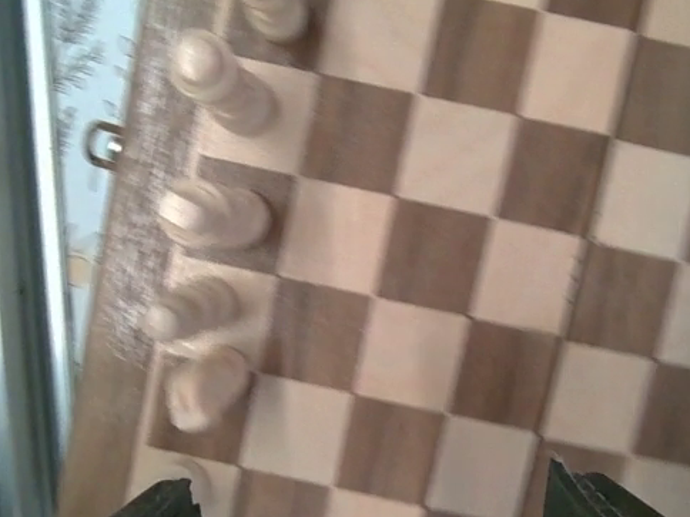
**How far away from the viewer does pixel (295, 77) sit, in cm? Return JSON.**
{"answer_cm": 18.5}

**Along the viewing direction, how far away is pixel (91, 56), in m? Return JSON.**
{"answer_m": 0.214}

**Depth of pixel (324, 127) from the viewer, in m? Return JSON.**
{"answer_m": 0.185}

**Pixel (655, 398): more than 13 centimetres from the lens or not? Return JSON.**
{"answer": true}

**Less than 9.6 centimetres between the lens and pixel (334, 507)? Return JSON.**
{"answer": false}

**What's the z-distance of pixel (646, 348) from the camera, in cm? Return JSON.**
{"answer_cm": 18.0}

